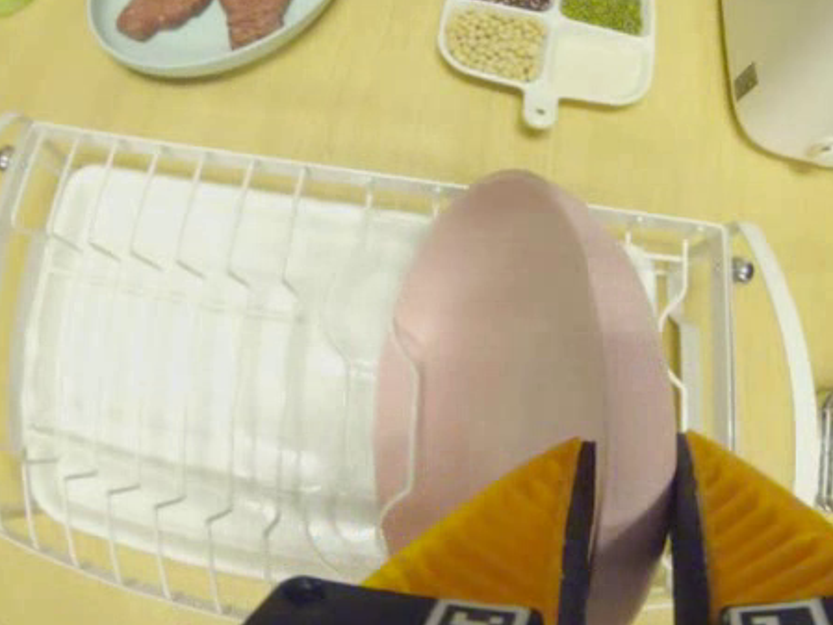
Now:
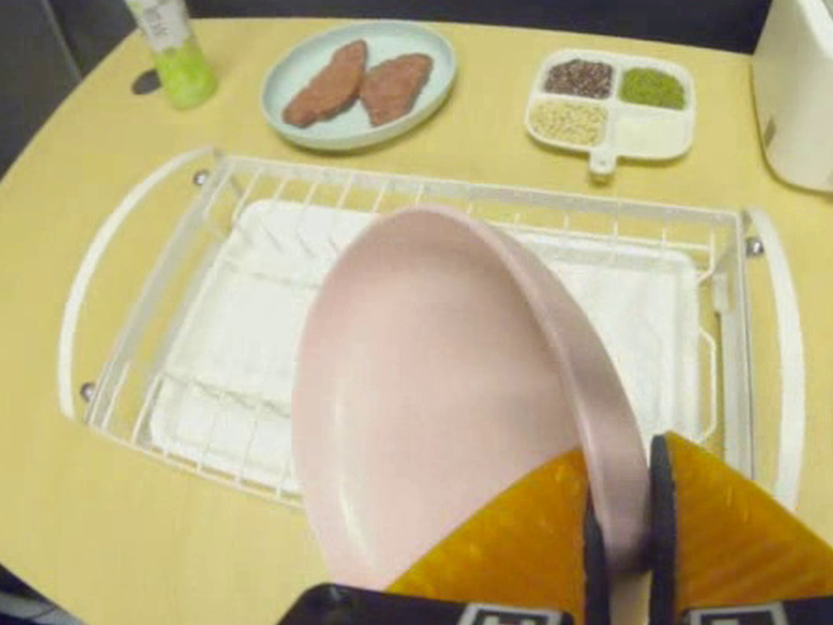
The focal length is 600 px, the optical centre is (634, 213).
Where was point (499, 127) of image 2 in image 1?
[403, 43]
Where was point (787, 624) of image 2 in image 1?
on the gripper
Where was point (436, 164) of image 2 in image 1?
[318, 94]
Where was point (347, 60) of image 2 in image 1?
out of view
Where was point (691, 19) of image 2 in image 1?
out of view
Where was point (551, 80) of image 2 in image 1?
out of view
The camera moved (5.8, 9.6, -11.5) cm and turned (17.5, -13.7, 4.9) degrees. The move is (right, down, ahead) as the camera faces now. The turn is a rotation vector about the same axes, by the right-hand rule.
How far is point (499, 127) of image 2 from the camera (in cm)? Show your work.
Match in image 1: (403, 43)
Lens distortion: too large to triangulate
Estimated depth ≈ 56.3 cm
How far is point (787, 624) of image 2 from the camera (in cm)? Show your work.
Match in image 1: it moves with the camera, so can't triangulate
Estimated depth ≈ 6.1 cm
